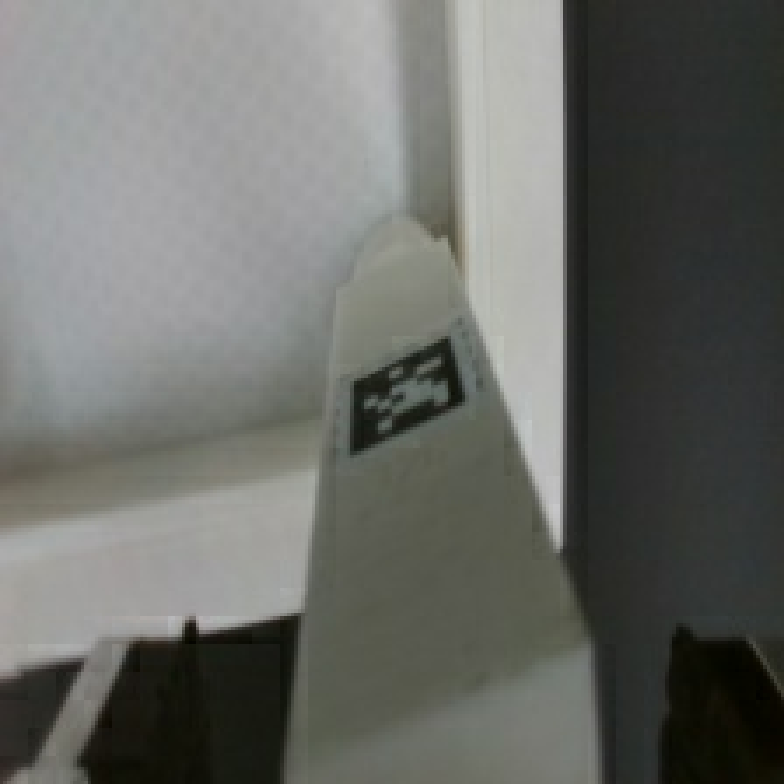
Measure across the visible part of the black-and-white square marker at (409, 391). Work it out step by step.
True size: about 2.0 cm
Opposite edges: (351, 418), (456, 370)
Apparent size = sqrt((456 - 351)^2 + (418 - 370)^2) = 115 px
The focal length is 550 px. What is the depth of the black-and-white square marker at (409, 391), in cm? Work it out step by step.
Depth = focal length * true size / apparent size = 550 * 2.0 / 115 = 9.6 cm
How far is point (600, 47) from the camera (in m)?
0.173
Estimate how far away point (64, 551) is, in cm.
16.7
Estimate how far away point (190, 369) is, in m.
0.184
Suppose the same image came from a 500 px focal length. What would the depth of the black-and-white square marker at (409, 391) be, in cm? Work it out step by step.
Depth = focal length * true size / apparent size = 500 * 2.0 / 115 = 8.7 cm
